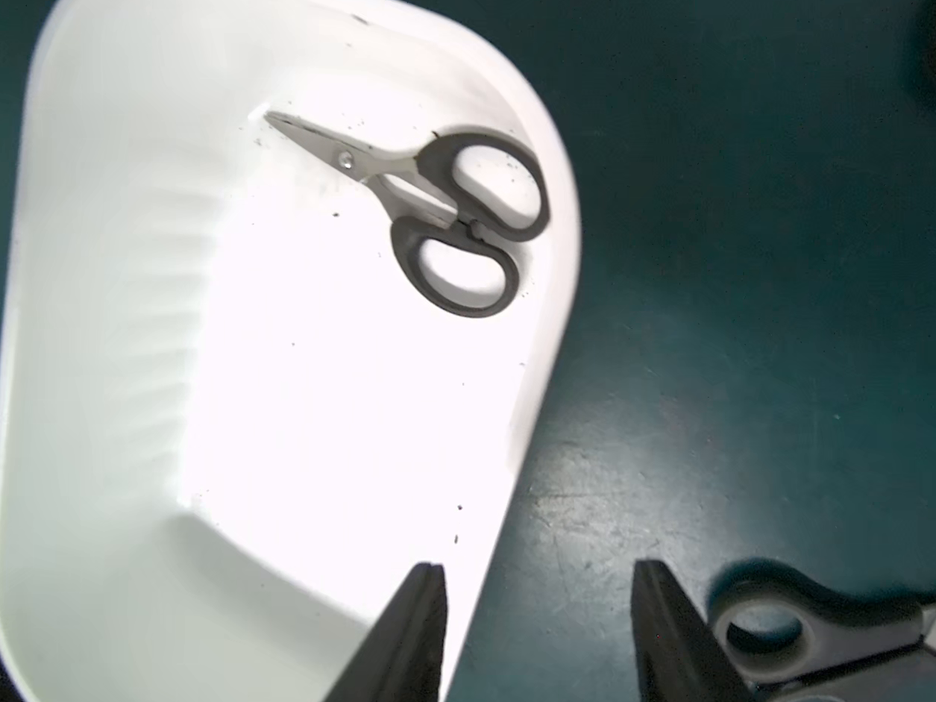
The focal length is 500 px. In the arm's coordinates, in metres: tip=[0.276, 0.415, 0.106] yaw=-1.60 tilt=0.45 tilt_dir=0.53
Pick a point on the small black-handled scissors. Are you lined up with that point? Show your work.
Small black-handled scissors: pixel (423, 221)
Spot straight below the gripper: (589, 447)
Offset right in the picture ≈ -0.060 m
Offset up in the picture ≈ 0.076 m
Picture right, in the arm's axes = (cos(yaw), sin(yaw)) = (cos(-1.60), sin(-1.60)) = (-0.029, -1.000)
Picture up, in the arm's axes = (-sin(yaw), cos(yaw)) = (1.000, -0.029)
Move = offset right × picture right + offset up × picture up = -0.060 × (-0.029, -1.000) + 0.076 × (1.000, -0.029) = (0.078, 0.058) m
Target = tip + move = (0.276, 0.415) + (0.078, 0.058) = (0.354, 0.473) m
Distance to move = √(0.078² + 0.058²) = 0.097 m
Lined up (within 0.02 m)? 0.097 ≥ 0.02, so no
